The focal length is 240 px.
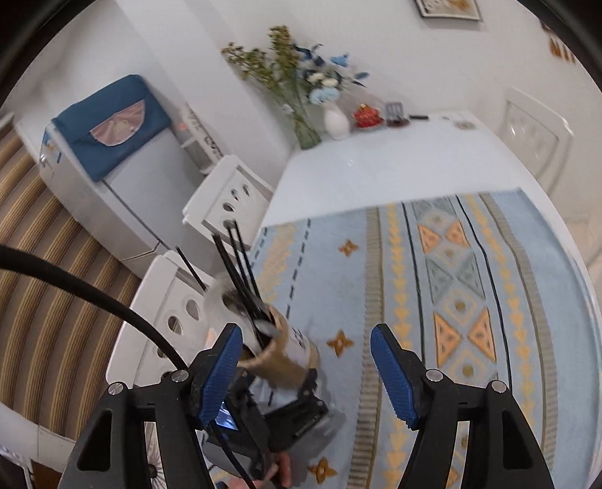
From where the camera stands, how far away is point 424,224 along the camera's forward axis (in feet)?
1.378

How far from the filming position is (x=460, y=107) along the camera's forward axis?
687mm

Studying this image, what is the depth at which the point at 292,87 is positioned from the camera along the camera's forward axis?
75.3 centimetres

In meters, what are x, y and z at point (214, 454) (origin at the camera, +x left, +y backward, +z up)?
(0.096, -0.169, -0.225)

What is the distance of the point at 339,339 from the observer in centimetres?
33.6

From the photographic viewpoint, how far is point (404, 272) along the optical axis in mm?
361

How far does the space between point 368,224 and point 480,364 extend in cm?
34.5

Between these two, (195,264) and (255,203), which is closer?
(255,203)

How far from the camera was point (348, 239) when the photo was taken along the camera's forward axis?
1.573ft

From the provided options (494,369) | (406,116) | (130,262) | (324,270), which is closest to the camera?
(494,369)

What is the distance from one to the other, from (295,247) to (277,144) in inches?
20.25

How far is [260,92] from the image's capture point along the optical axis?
74.9cm

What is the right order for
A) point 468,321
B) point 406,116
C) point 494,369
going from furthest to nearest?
point 406,116 → point 468,321 → point 494,369

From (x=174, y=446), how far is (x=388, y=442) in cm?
28.9

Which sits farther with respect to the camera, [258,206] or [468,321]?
[258,206]

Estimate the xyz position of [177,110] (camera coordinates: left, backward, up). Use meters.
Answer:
(0.600, -0.922, 0.675)

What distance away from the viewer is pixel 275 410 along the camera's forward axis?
219 mm

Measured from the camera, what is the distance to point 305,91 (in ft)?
2.525

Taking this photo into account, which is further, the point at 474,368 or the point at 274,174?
the point at 274,174

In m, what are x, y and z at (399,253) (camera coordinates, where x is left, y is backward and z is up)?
(-0.175, -0.398, -0.013)

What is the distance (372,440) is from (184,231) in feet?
3.593

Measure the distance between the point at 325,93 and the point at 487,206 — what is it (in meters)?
0.626

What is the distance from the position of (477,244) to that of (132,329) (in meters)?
0.668
